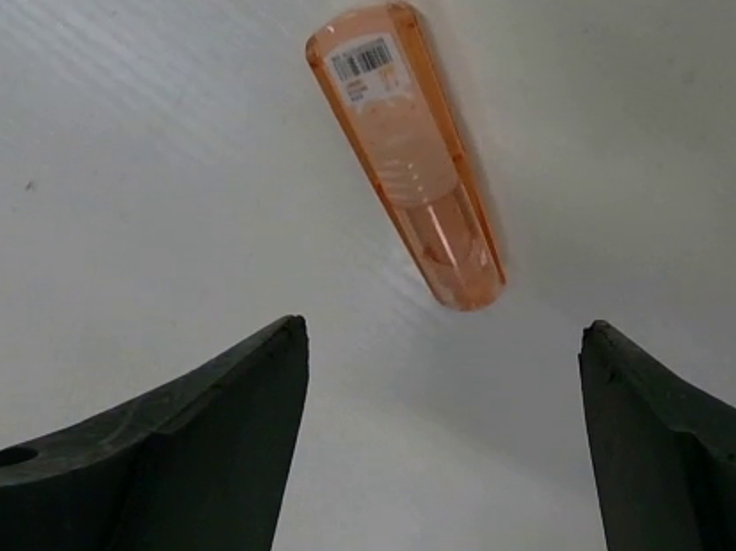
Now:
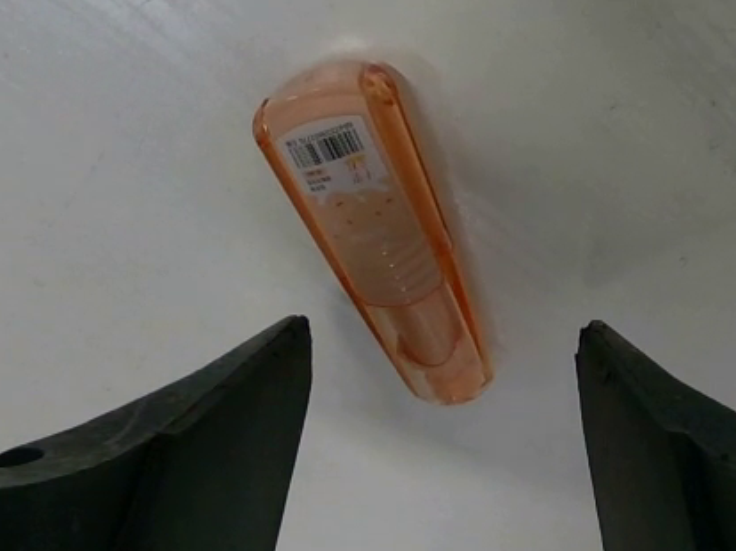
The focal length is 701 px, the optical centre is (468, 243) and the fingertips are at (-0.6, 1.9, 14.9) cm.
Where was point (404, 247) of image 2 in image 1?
[426, 149]
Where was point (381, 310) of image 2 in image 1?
[408, 212]
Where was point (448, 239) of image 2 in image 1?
[462, 148]
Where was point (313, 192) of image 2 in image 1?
[353, 102]
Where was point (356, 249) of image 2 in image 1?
[387, 154]
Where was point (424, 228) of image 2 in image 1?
[442, 135]
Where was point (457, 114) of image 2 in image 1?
[465, 42]
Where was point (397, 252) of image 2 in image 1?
[420, 152]
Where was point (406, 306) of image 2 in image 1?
[429, 206]
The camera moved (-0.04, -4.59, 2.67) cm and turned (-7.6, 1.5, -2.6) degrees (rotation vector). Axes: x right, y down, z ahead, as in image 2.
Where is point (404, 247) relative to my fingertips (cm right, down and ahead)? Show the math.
In image 1: (426, 149)
Lens distortion: small
Without the rotation = (426, 149) rotated by (7.6, -1.5, 2.6) degrees = (413, 49)
Shift in y = 49 - 247 = -198 px
Pixels from centre = 49 - 243 = -194 px
Depth = (focal length * move down - pixels from centre * move ahead) / shift = (701 * (-4.59) - (-194) * 2.67) / (-198) = (-3217.59 - (-517.98)) / (-198) = -2699.61 / (-198) = 13.6 cm
Right of the camera = (x - centre x) * depth / focal length = (404 - 468) * 13.6 / 701 = -1.2 cm
Down from the camera = (y - centre y) * depth / focal length = (247 - 243) * 13.6 / 701 = 0.1 cm
Offset = (right, down, depth) - fingertips = (-1.2, 0.1, 13.6) - (-0.6, 1.9, 14.9) = (-0.6, -1.8, -1.3) cm
Between the fingers? no
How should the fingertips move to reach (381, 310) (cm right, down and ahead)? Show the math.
In image 1: (408, 212)
Lens distortion: small
Without the rotation = (408, 212) rotated by (7.6, -1.5, 2.6) degrees = (392, 114)
Shift in y = 114 - 310 = -196 px
Pixels from centre = 114 - 243 = -129 px
Depth = (focal length * move down - pixels from centre * move ahead) / shift = (701 * (-4.59) - (-129) * 2.67) / (-196) = (-3217.59 - (-344.43)) / (-196) = -2873.16 / (-196) = 14.7 cm
Right of the camera = (x - centre x) * depth / focal length = (381 - 468) * 14.7 / 701 = -1.8 cm
Down from the camera = (y - centre y) * depth / focal length = (310 - 243) * 14.7 / 701 = 1.4 cm
Offset = (right, down, depth) - fingertips = (-1.8, 1.4, 14.7) - (-0.6, 1.9, 14.9) = (-1.2, -0.5, -0.2) cm
Between the fingers? yes
